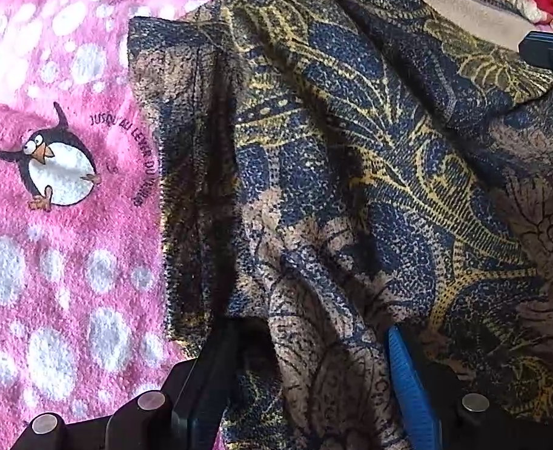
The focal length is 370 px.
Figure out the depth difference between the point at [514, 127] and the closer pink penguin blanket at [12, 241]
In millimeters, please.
68 millimeters.
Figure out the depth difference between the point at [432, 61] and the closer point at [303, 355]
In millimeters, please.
68 millimeters.
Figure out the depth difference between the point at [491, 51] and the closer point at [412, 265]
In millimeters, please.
53 millimeters.
